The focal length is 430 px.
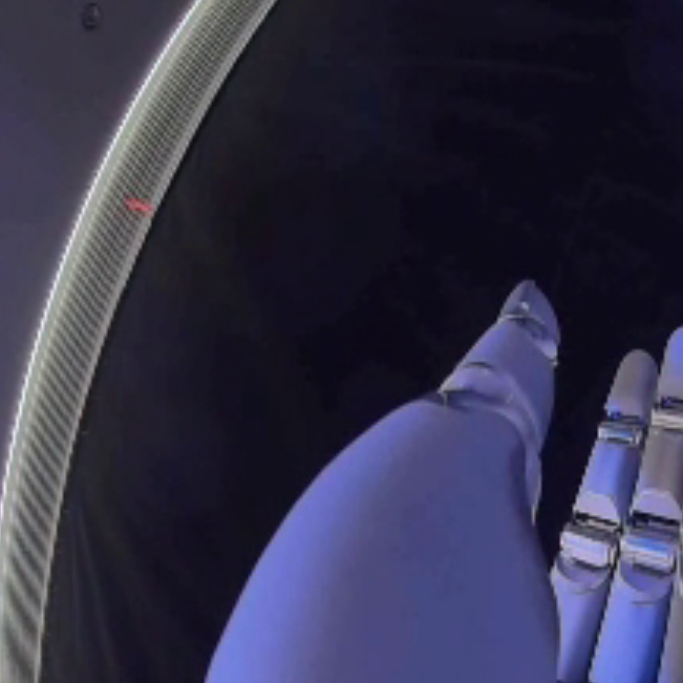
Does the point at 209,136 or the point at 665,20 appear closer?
the point at 665,20

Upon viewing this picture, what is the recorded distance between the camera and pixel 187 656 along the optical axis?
0.789 m

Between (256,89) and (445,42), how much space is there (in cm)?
51.9

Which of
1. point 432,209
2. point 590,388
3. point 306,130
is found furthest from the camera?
point 306,130

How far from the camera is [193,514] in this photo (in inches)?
33.68

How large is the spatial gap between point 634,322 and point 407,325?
36.9 cm

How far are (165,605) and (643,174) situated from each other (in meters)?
1.150

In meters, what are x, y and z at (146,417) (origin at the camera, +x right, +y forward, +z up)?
(-0.471, 0.998, -0.122)

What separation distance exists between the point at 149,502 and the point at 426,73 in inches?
37.35

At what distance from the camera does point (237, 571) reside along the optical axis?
0.770m

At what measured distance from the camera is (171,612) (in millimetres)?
833

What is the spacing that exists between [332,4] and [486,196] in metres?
0.758

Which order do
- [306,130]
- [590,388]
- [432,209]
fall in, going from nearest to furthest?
[590,388] < [432,209] < [306,130]

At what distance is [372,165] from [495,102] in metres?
0.259

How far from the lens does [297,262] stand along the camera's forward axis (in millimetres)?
877

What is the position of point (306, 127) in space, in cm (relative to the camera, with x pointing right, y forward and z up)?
(-9.8, 98.9, 39.4)

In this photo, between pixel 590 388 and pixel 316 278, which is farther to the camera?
pixel 316 278

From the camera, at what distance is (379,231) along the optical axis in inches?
31.55

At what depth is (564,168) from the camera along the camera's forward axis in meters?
0.658

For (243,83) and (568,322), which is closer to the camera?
(568,322)

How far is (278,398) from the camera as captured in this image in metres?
0.812

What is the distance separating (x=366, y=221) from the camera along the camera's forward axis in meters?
0.822

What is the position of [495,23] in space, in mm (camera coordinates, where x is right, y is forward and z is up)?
(287, 833, 581)
